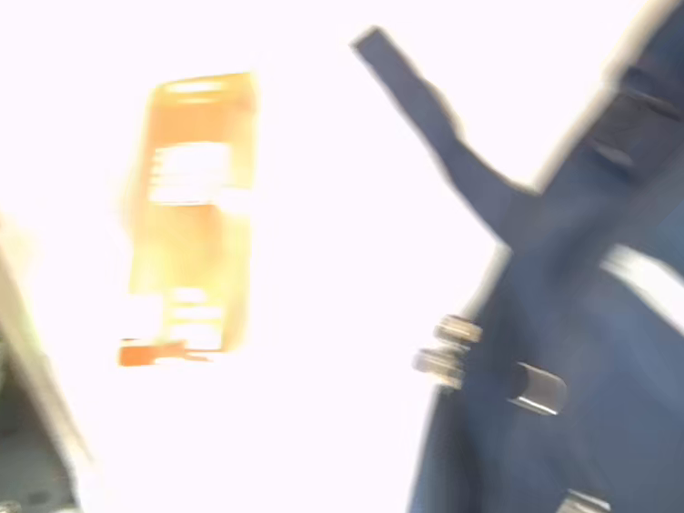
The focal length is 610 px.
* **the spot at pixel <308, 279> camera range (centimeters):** 32
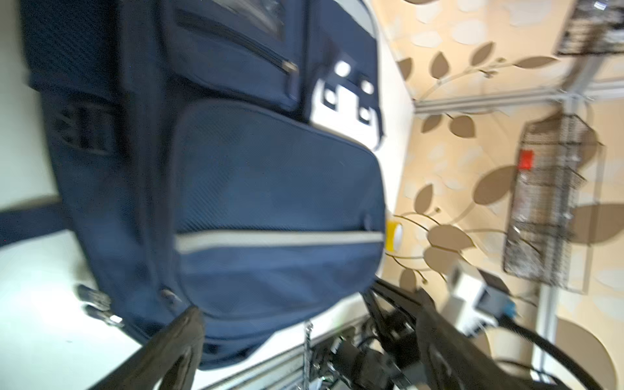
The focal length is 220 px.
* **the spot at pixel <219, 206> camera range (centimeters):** 16
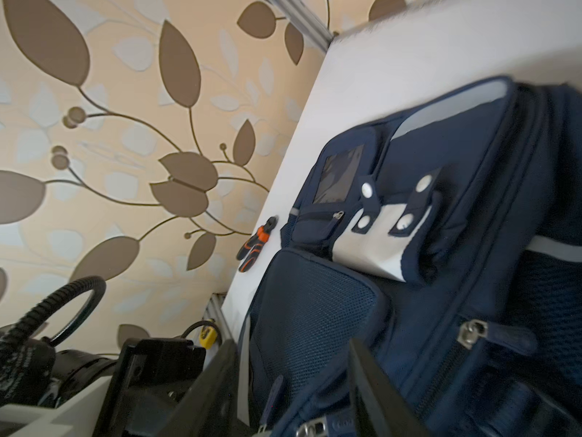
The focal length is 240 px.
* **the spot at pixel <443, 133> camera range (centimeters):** 23
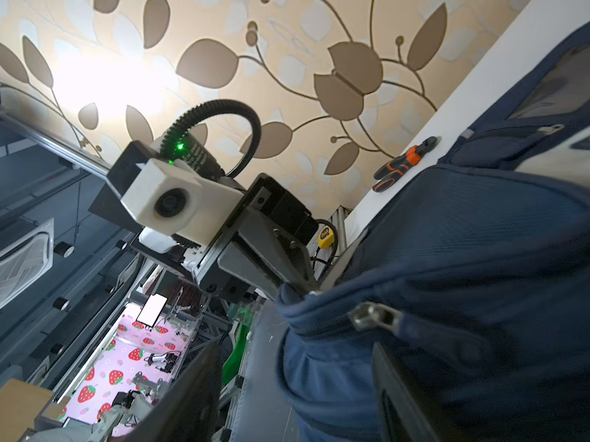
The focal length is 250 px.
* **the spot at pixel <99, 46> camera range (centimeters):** 59
